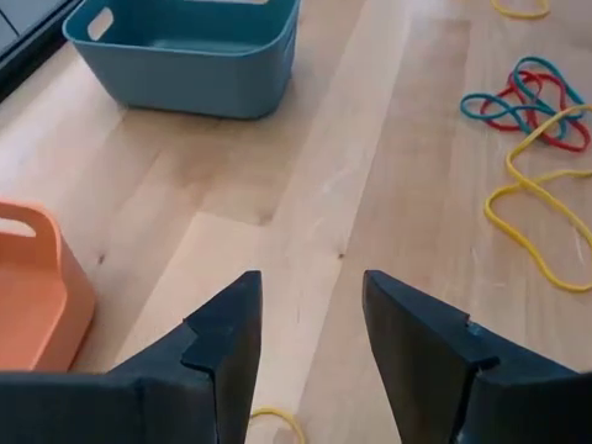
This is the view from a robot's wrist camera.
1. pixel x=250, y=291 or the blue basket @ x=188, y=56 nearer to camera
pixel x=250, y=291
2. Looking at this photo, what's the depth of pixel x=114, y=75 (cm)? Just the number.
26.8
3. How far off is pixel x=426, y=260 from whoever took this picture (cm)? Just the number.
21.9
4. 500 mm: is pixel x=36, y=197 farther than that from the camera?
No.
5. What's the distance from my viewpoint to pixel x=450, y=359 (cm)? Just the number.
6.4
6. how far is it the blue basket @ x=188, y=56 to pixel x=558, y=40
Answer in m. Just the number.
0.290
